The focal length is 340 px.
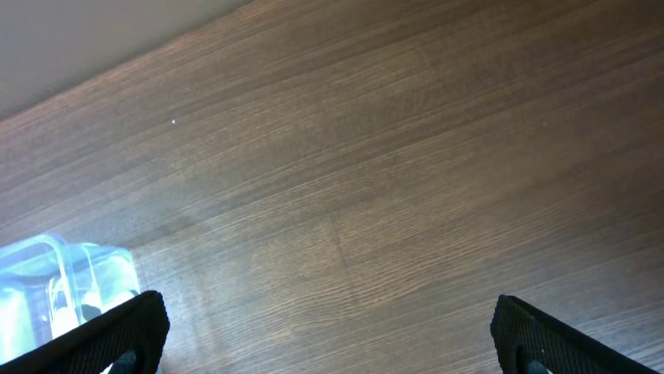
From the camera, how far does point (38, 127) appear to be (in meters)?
0.424

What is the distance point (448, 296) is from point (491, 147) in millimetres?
159

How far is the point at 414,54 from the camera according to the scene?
0.378m

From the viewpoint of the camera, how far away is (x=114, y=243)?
1.262 feet

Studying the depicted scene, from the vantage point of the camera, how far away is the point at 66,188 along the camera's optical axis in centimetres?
40.4

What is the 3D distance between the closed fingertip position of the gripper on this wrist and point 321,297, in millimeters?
263

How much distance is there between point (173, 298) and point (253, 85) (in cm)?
25.6

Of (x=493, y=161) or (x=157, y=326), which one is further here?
(x=493, y=161)

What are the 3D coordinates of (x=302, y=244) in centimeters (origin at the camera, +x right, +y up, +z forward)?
(-2.8, -6.2, 35.7)

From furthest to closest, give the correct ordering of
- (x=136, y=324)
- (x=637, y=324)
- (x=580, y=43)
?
(x=580, y=43) → (x=637, y=324) → (x=136, y=324)

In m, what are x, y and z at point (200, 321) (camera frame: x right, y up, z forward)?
(-0.137, -0.144, 0.356)

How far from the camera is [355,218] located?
355 mm

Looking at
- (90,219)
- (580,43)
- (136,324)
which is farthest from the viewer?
(90,219)

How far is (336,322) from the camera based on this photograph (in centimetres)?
33.9

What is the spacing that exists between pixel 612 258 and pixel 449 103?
215 mm

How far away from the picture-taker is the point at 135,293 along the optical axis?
14.47 inches

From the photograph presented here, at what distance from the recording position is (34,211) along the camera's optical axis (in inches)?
15.92

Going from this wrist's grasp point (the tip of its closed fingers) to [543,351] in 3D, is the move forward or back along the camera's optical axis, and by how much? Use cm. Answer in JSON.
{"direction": "back", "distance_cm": 2.2}

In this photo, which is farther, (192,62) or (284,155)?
(192,62)

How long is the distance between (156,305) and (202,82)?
1.210ft

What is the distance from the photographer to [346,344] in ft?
1.095

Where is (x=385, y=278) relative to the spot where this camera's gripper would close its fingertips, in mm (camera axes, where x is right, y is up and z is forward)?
(57, -59, 245)

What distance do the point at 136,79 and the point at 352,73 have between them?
0.270 meters

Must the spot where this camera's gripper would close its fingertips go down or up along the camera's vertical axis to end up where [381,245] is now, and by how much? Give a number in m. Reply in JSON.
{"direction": "down", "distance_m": 0.027}

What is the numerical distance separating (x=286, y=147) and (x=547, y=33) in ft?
1.019

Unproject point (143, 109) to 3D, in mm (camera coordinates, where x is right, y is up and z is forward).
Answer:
(-227, 93, 410)

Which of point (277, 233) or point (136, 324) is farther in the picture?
point (277, 233)
